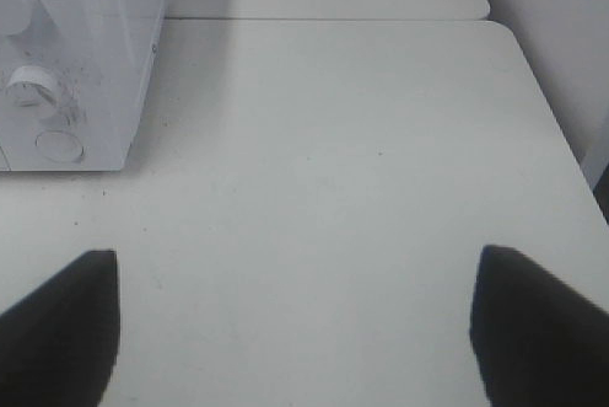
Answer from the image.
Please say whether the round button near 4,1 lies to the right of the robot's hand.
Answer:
No.
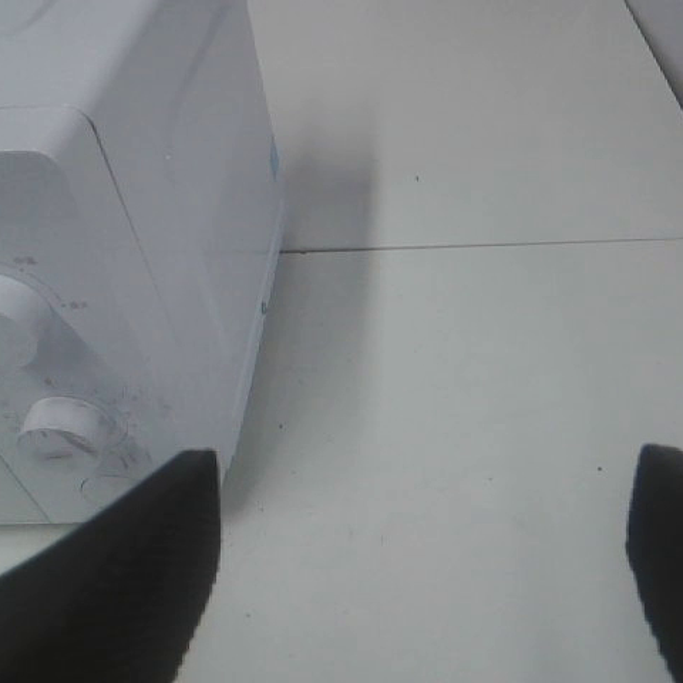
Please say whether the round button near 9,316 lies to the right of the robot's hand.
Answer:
No.
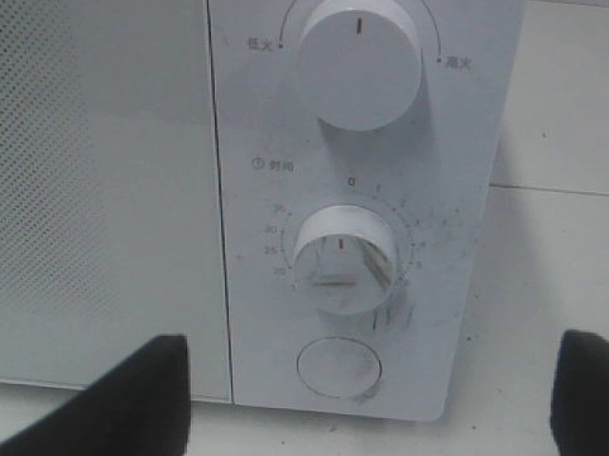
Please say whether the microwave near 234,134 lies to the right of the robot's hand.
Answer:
No.
